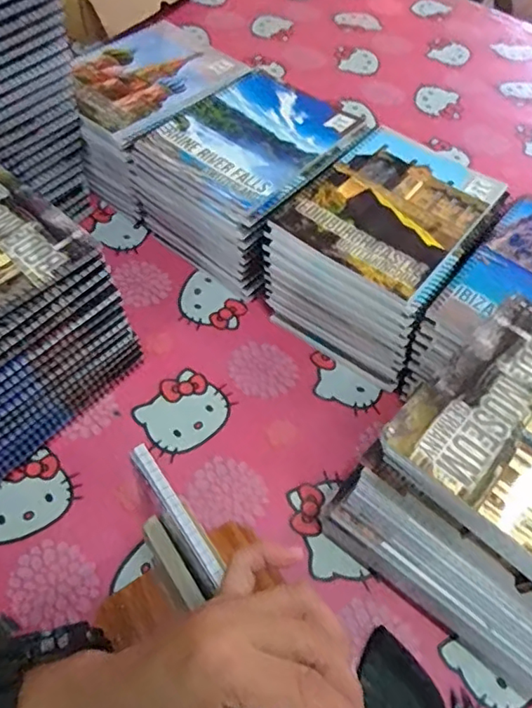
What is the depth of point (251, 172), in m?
0.56
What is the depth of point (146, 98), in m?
0.61
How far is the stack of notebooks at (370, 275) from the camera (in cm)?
57.5
